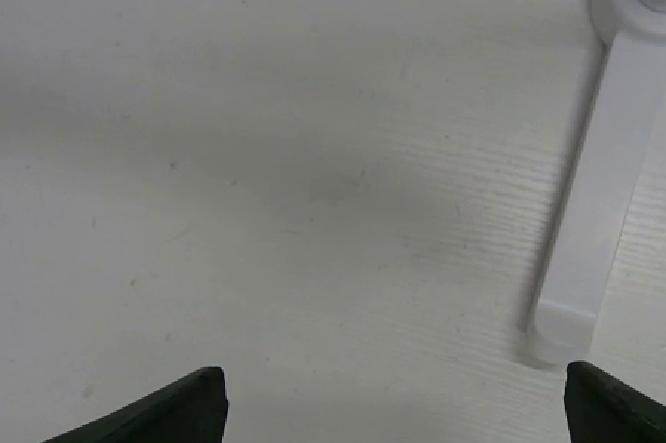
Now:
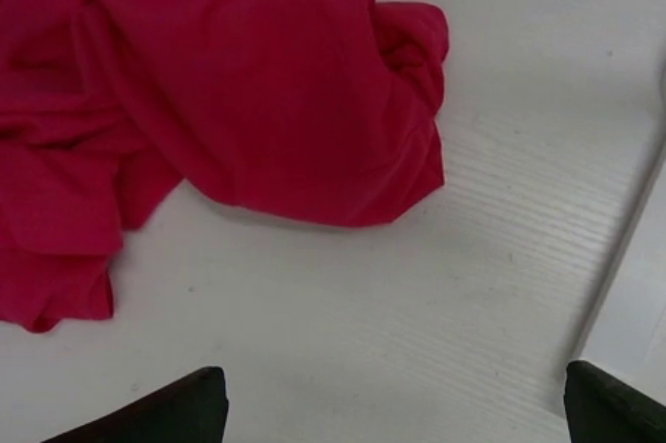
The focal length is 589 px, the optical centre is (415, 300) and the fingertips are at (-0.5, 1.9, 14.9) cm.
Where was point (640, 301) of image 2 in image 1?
[593, 237]
